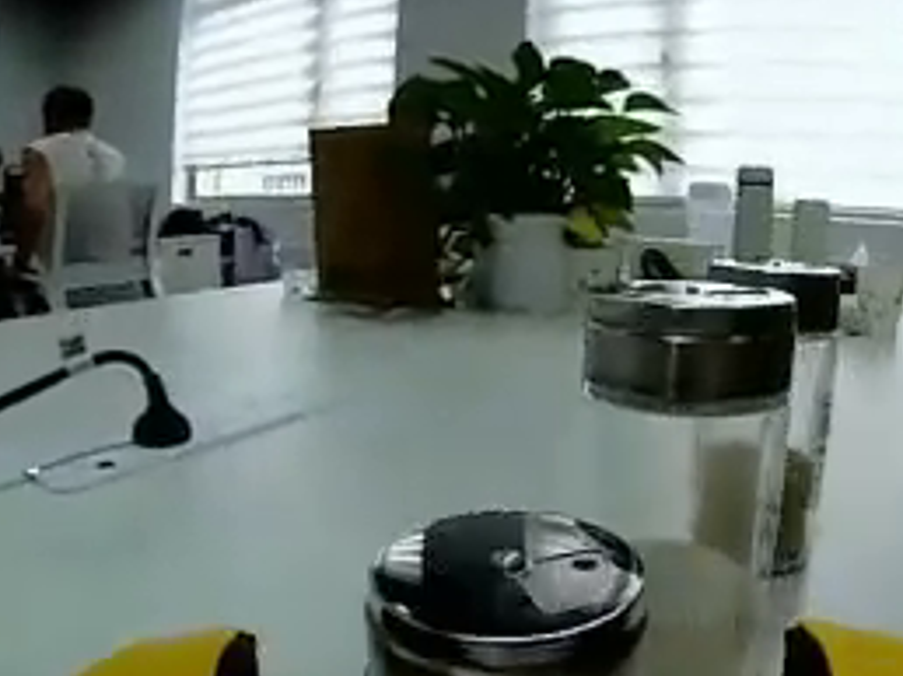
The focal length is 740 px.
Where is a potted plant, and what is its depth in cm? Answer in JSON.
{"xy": [547, 145], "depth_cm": 91.8}
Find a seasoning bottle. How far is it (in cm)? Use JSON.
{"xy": [498, 611], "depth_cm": 9.5}
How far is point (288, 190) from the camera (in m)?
3.478
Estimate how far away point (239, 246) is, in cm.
338.4
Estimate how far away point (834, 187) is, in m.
2.292
